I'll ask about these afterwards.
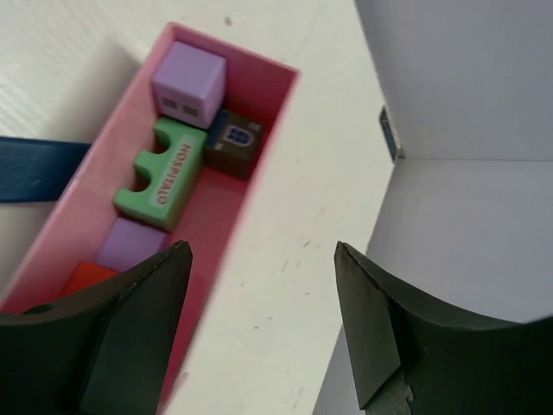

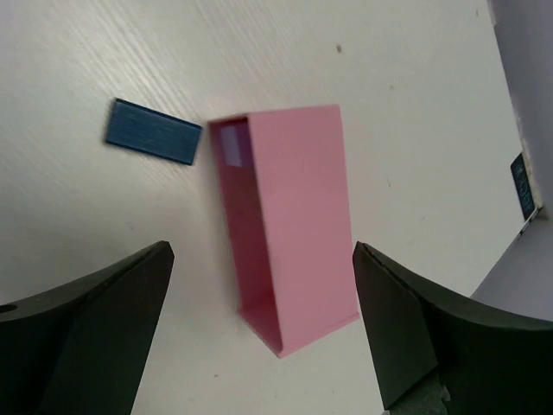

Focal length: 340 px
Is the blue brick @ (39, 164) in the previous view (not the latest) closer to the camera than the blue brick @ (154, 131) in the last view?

Yes

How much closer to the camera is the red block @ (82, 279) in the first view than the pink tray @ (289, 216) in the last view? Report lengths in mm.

59

